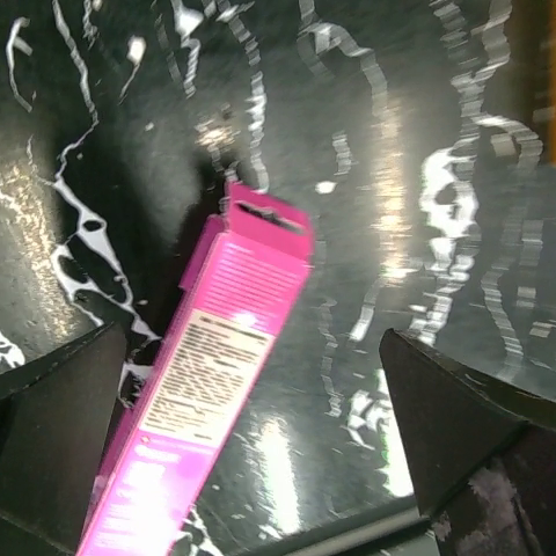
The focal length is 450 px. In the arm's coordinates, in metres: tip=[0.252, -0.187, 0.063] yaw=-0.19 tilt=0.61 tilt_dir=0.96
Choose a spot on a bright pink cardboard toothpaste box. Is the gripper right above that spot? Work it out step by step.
Bright pink cardboard toothpaste box: at (248, 271)
Where the gripper would land: (241, 318)
Error right in the picture ≈ 0.002 m
Error up in the picture ≈ 0.019 m
Picture right, in the arm's axes = (cos(yaw), sin(yaw)) = (cos(-0.19), sin(-0.19)) = (0.982, -0.189)
Picture up, in the arm's axes = (-sin(yaw), cos(yaw)) = (0.189, 0.982)
Move = error right × picture right + error up × picture up = 0.002 × (0.982, -0.189) + 0.019 × (0.189, 0.982) = (0.006, 0.018) m
Goal = tip + move = (0.252, -0.187) + (0.006, 0.018) = (0.258, -0.169) m
Length of the move = √(0.006² + 0.018²) = 0.019 m
Lined up (within 0.02 m)? 0.019 < 0.02, so yes
